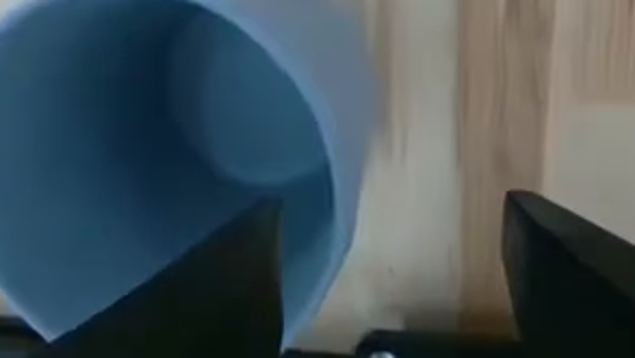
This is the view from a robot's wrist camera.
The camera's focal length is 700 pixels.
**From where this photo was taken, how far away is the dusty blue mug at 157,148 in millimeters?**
227 millimeters.

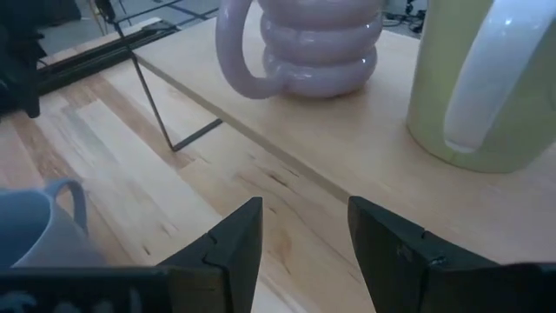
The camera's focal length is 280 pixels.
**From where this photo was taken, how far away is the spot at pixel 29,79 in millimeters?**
268 millimeters.

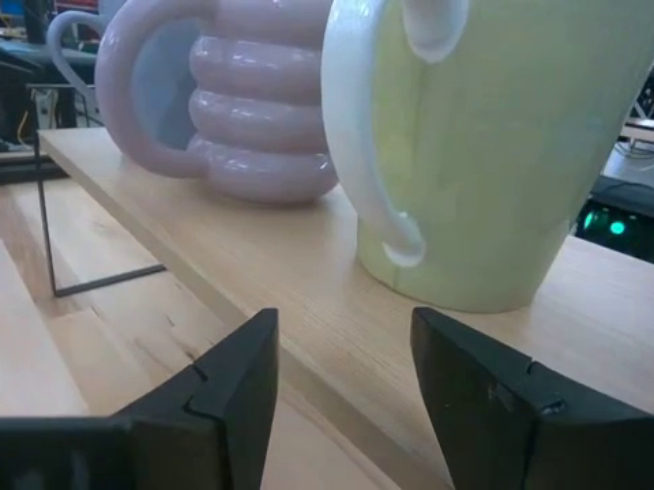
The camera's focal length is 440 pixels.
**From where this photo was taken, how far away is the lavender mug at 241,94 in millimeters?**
212 millimeters.

